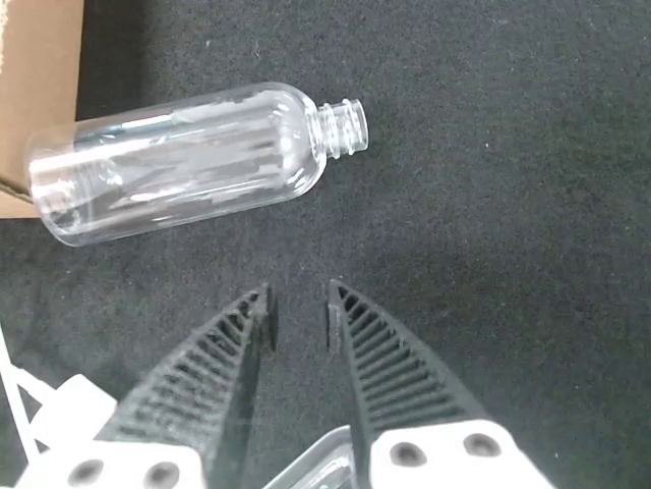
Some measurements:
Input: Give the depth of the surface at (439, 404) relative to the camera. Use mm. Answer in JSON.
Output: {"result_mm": 91}
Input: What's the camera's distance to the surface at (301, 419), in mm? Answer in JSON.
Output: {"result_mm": 171}
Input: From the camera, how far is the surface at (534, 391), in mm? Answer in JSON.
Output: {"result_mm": 174}
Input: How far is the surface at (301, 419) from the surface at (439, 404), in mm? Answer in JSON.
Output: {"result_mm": 92}
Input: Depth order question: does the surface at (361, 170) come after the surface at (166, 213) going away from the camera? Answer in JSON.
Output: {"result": true}
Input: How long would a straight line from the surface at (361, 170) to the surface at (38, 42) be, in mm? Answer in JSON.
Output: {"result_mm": 129}
